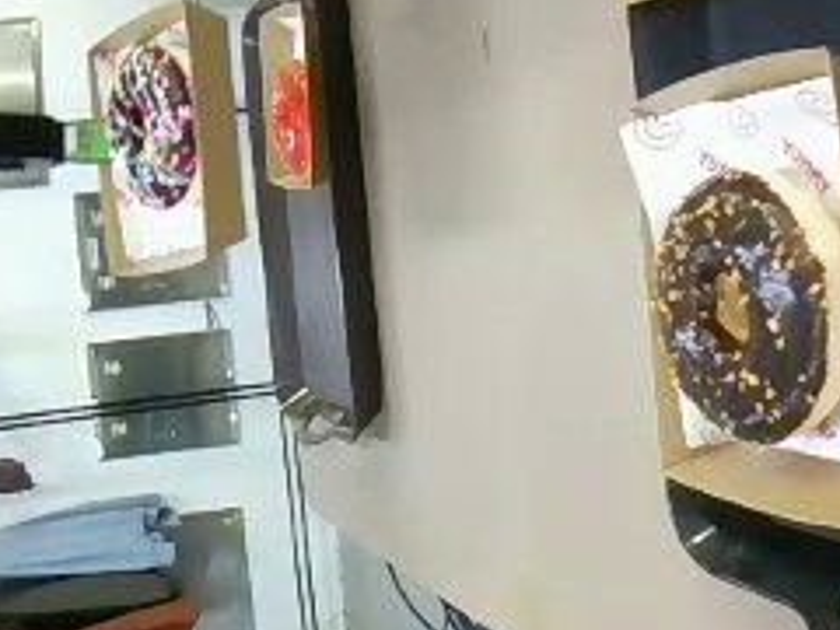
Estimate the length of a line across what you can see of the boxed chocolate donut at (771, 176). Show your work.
Physical size ~ 14.8 cm
Opposite edges: (754, 60), (805, 520)
Size in pixels = sqrt((805 - 754)**2 + (520 - 60)**2) = 463 px
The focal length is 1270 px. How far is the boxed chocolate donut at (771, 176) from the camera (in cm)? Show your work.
Distance = focal length * physical size / size in pixels = 1270 * 14.8 / 463 = 40.6 cm
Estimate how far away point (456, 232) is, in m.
0.752
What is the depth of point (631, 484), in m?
0.576
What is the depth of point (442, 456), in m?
0.834
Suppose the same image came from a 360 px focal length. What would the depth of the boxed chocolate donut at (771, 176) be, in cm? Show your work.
Distance = focal length * physical size / size in pixels = 360 * 14.8 / 463 = 11.5 cm
